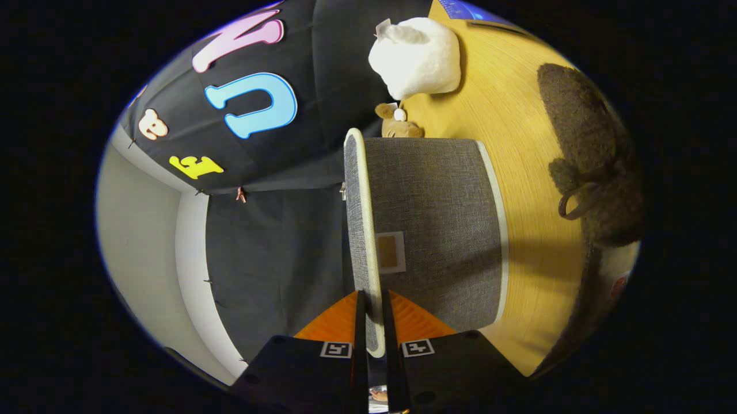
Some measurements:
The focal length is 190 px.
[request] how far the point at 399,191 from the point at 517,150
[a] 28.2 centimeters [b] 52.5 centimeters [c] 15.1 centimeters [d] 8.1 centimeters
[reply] c
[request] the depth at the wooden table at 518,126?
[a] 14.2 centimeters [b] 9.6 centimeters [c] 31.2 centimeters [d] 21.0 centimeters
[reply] a
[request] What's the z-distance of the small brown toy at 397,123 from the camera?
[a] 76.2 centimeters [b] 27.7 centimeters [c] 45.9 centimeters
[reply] c
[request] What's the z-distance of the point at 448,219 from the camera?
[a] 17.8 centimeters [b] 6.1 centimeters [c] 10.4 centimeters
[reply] a
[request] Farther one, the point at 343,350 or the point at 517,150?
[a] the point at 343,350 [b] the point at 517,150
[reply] b
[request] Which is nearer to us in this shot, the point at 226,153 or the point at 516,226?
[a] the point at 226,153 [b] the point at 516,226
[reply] b
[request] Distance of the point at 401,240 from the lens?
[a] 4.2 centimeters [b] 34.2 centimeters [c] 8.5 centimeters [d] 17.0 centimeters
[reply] d
